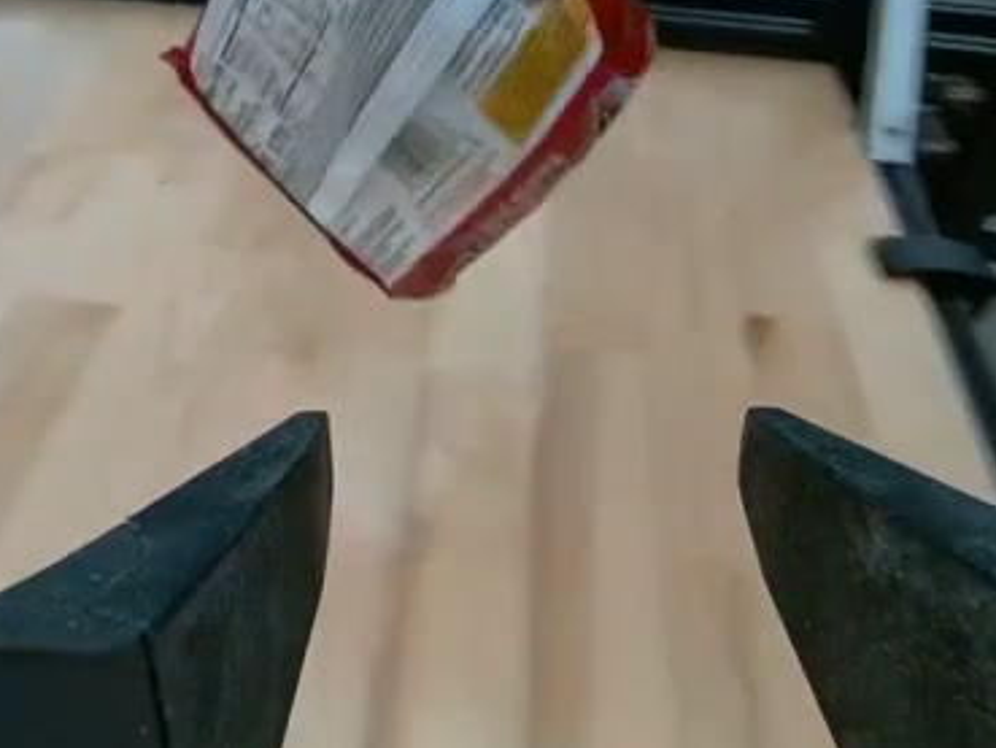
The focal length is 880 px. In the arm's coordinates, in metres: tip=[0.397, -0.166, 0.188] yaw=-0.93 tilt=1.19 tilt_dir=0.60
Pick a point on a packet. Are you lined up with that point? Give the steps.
Packet: pixel (411, 60)
Spot straight below the gripper: below the image
Error right in the image ≈ -0.022 m
Error up in the image ≈ 0.118 m
Image right, in the arm's axes = (cos(yaw), sin(yaw)) = (cos(-0.93), sin(-0.93)) = (0.598, -0.802)
Image up, in the arm's axes = (-sin(yaw), cos(yaw)) = (0.802, 0.598)
Move = error right × image right + error up × image up = -0.022 × (0.598, -0.802) + 0.118 × (0.802, 0.598) = (0.081, 0.088) m
Goal = tip + move = (0.397, -0.166) + (0.081, 0.088) = (0.478, -0.078) m
Length of the move = √(0.081² + 0.088²) = 0.120 m
Lined up (within 0.02 m)? 0.120 ≥ 0.02, so no
